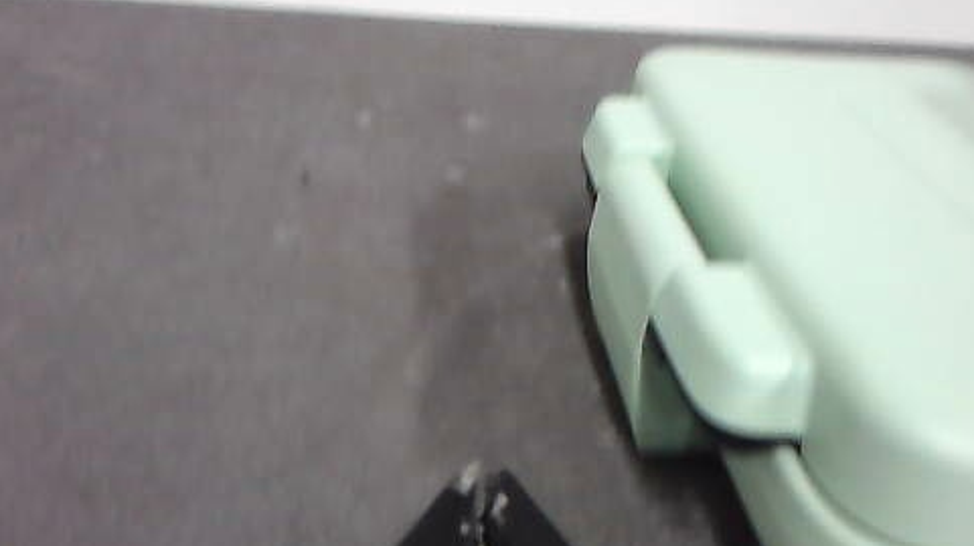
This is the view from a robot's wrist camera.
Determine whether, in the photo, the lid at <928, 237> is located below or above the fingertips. above
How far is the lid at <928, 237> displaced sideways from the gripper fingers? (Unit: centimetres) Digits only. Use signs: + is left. -12.6
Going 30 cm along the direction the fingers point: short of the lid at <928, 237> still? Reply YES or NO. NO
